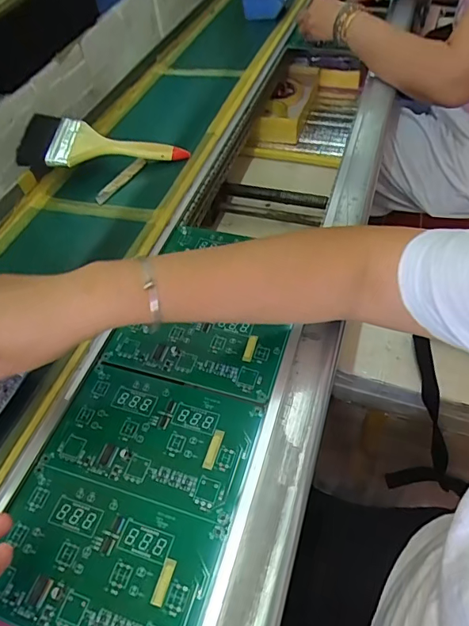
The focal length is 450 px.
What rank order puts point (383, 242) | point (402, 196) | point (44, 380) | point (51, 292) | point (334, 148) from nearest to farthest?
point (51, 292) → point (383, 242) → point (44, 380) → point (334, 148) → point (402, 196)

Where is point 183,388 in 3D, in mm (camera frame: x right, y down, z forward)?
(-47, 70, 416)

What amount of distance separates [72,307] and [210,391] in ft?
0.492

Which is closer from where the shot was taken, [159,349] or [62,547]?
[62,547]

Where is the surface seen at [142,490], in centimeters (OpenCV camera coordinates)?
(-7.3, 14.2, 35.9)

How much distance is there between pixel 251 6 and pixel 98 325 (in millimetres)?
1335

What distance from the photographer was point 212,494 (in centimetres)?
35.3

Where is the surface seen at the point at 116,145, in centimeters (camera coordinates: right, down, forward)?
(-16.9, -24.1, 64.7)

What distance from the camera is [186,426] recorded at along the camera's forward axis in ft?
1.282

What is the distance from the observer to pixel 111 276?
0.326 meters

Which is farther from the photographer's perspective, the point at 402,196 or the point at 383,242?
the point at 402,196

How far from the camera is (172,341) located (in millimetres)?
451

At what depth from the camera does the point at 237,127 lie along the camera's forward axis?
2.456 feet

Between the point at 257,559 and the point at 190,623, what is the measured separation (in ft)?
0.197

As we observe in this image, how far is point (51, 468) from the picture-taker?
1.240 feet

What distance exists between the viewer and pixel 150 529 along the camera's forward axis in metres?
0.340

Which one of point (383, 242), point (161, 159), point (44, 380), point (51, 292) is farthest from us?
point (161, 159)

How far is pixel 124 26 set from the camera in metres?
1.039

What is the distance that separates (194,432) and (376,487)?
63.2 centimetres

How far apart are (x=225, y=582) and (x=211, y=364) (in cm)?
18.2

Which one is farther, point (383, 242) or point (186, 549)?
point (383, 242)

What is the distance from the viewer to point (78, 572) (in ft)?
1.065

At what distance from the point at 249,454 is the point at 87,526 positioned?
0.136 m
